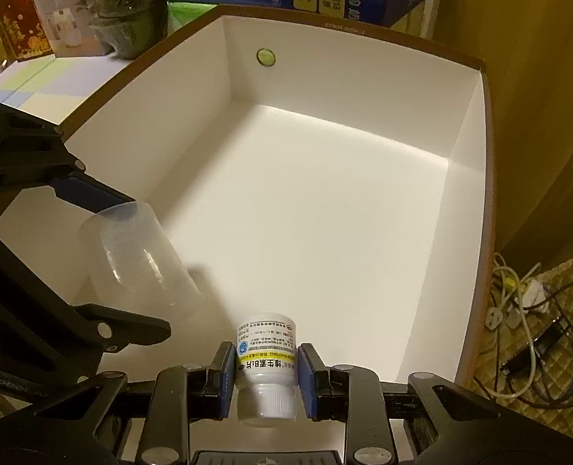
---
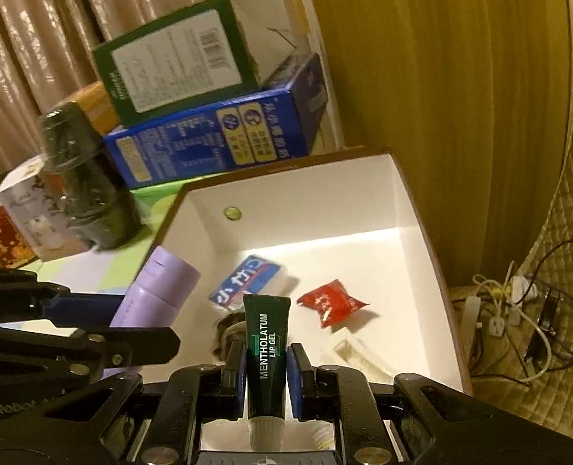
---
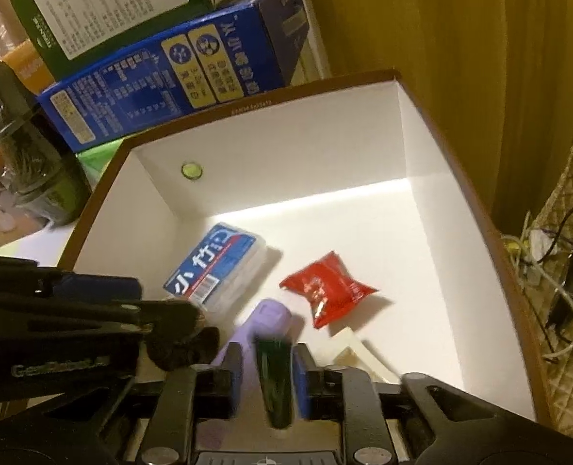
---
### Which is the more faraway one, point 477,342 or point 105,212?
Point 105,212.

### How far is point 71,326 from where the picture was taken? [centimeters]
9.8 cm.

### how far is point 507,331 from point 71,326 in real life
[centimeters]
15.9 cm.

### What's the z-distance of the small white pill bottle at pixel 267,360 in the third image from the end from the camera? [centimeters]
12.9 cm.

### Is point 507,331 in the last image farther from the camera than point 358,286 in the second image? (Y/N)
N.

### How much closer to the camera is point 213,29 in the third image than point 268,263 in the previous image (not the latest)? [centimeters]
13.7 cm.

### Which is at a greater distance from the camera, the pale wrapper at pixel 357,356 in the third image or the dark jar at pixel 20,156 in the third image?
The dark jar.

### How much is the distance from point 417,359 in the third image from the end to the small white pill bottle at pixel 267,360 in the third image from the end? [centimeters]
9.9 cm.

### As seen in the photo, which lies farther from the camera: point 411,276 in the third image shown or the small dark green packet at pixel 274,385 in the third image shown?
Point 411,276 in the third image shown.

